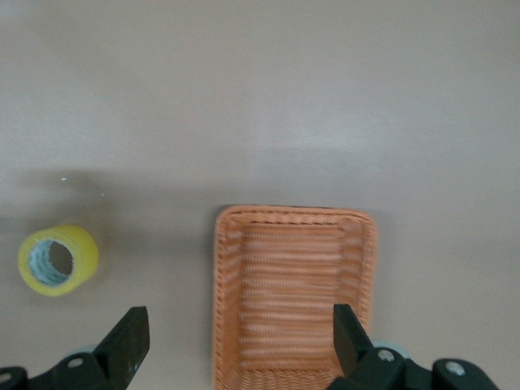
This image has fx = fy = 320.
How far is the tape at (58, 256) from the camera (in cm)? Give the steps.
Physical span ≈ 10.5 cm
Edge pixels: (50, 228), (66, 292)
Span in the image = √((66 - 50)² + (292 - 228)²) = 66 px
Distance = focal length · physical span / span in the image = 320 · 10.5 / 66 = 50.9 cm
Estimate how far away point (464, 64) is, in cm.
50.8
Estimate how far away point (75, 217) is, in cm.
54.7
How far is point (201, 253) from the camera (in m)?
0.55
